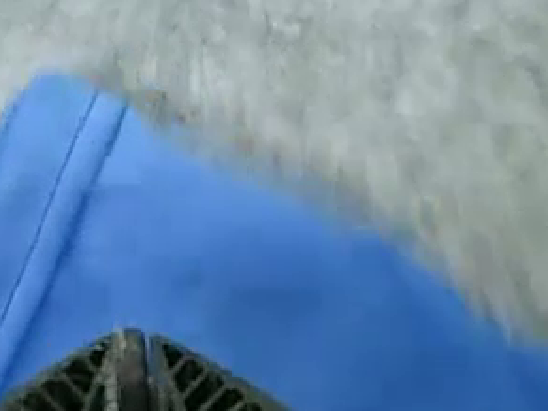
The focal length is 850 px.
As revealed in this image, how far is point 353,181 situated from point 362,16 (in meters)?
0.03

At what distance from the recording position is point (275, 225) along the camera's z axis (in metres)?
0.18

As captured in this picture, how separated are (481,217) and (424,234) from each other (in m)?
0.01

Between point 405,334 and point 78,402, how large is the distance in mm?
84

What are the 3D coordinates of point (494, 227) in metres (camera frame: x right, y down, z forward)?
(0.047, 0.005, 0.191)

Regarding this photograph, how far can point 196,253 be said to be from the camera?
16.8cm

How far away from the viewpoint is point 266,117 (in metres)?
0.17

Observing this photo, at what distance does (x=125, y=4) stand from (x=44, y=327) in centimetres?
6.5

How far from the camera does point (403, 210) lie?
0.18 m

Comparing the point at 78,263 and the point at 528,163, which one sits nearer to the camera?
the point at 78,263

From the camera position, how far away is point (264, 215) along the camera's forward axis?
0.18m

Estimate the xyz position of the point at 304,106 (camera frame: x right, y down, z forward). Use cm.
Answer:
(0.6, -2.0, 17.6)

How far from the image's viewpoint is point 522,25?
18.6 centimetres

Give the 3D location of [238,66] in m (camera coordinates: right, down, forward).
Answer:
(-0.007, -0.028, 0.173)

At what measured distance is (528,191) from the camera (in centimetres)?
19.2

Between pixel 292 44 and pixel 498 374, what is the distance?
7.9 centimetres

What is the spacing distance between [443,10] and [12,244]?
0.10 meters

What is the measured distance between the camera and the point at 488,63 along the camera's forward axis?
185 millimetres

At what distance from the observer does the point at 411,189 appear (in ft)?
0.61
